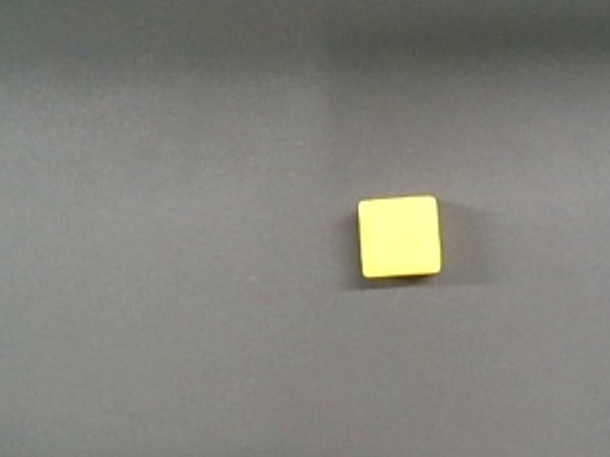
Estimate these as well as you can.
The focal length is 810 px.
<question>Estimate the real-world distance between the block at (399, 237) and the surface at (405, 105). Use millimetres. Number only.</question>
<answer>102</answer>
<question>The block at (399, 237) is how far from the camera, in millimetres? Number only.</question>
<answer>518</answer>
<question>how far away is the surface at (420, 401) from the camera in this shot
Use millimetres. Number only.</question>
<answer>559</answer>
<question>What is the direct line distance between the surface at (466, 229) and the surface at (420, 401), in millimetres? Number only.</question>
<answer>125</answer>
